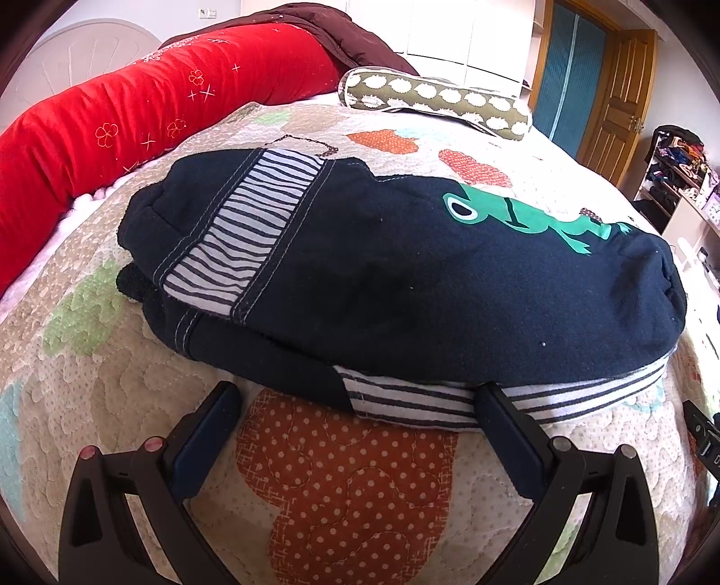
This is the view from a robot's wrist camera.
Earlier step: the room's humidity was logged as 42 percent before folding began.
> So how far away from us is the spot at 463,391 in this picture? In mm, please.
approx. 101mm
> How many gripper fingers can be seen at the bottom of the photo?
Two fingers
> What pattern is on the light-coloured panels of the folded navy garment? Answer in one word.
Stripes
> Compare the depth of the spot at 358,531 and the spot at 416,373. Which is farther?
the spot at 416,373
> Tell me the distance between the camera and the spot at 429,403. In mm, please.
approx. 98mm
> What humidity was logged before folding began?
42 percent
> How far back from the lens is the folded navy pants at 405,270? In mm, please.
approx. 126mm
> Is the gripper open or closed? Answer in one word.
Open
